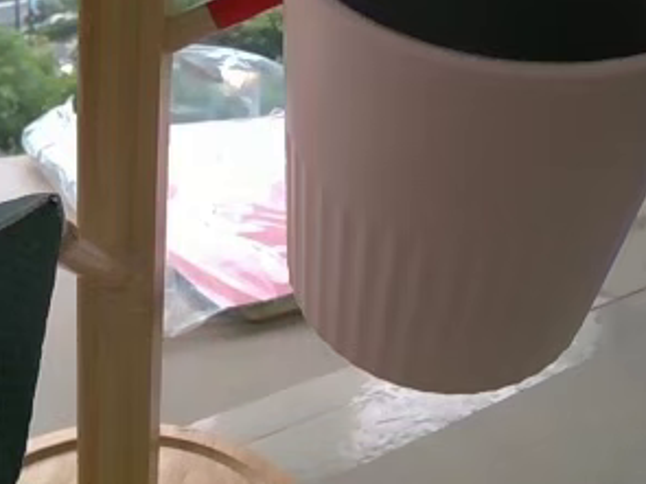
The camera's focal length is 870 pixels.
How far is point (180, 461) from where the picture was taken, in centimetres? 32.3
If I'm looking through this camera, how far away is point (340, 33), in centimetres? 13.7
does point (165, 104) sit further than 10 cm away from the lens Yes.
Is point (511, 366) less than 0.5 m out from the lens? Yes.
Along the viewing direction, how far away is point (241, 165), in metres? 0.637
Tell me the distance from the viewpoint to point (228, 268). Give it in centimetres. 48.0
